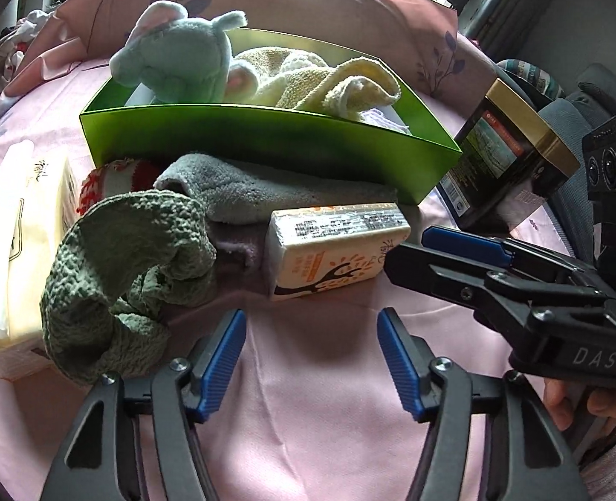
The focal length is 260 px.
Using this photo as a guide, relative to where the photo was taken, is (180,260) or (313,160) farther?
(313,160)

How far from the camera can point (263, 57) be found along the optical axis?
0.182m

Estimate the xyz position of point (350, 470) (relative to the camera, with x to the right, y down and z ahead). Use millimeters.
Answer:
(21, 118, 102)

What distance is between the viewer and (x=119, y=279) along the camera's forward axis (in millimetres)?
78

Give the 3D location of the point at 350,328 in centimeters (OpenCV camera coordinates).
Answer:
(2.5, 4.7, 15.0)

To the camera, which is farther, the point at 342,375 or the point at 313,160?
the point at 313,160

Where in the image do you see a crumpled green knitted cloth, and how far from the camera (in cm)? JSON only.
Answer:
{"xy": [118, 275], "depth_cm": 7.7}

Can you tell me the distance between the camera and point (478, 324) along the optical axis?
0.178 metres

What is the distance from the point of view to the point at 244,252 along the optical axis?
0.419ft

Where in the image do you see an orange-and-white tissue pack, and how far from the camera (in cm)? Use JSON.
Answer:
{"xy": [336, 253], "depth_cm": 12.1}

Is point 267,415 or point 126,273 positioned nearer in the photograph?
point 126,273

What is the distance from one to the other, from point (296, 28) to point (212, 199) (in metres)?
0.453

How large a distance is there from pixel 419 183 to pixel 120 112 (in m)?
0.223

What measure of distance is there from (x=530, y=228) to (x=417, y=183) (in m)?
0.308

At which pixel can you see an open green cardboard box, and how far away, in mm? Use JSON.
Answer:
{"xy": [271, 147], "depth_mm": 149}

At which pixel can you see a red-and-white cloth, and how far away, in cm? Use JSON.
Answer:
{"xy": [110, 180], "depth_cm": 11.0}

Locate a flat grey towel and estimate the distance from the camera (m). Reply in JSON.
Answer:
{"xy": [271, 193], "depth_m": 0.131}

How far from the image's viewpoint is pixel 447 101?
0.513 metres

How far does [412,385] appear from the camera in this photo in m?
0.070

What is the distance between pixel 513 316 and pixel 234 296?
0.132 meters

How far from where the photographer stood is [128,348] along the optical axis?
82 mm

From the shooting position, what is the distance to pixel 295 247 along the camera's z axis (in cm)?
10.9

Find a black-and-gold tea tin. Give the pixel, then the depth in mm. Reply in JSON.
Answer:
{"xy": [506, 159], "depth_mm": 176}
